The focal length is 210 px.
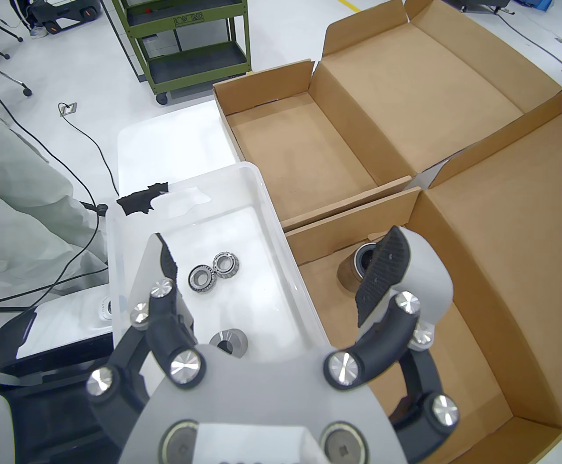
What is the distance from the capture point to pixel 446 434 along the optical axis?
52 mm

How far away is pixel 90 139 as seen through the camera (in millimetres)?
1246

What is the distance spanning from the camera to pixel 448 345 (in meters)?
0.251

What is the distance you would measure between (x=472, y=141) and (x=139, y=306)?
0.427m

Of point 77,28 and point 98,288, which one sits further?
point 77,28

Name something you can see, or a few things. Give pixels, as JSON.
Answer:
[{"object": "clear bin", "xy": [211, 173]}]

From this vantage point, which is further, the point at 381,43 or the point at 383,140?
the point at 381,43

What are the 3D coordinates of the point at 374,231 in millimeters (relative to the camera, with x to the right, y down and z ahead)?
(146, 15, 304)

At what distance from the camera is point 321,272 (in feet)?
0.984

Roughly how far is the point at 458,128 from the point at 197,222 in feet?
1.410

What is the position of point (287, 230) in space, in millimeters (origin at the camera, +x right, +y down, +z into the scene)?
(15, 11, 265)

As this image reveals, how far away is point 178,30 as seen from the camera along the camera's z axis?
1.292m

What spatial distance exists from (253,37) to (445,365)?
2243 millimetres

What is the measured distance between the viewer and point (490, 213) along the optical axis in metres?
0.228

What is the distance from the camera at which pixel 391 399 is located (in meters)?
0.234

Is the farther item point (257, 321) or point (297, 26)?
point (297, 26)

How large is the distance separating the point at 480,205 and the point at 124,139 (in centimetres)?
62.0

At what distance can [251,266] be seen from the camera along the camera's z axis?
31.2 centimetres
